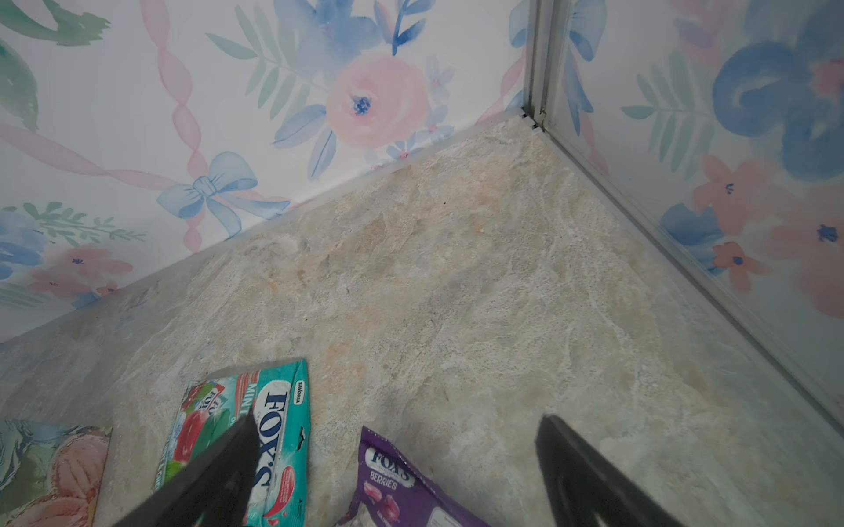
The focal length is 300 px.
I want to know how far the green packet is from the camera. Use inches. Just the number.
11.9
The green packet sits on which side of the fingers, left or right?
left
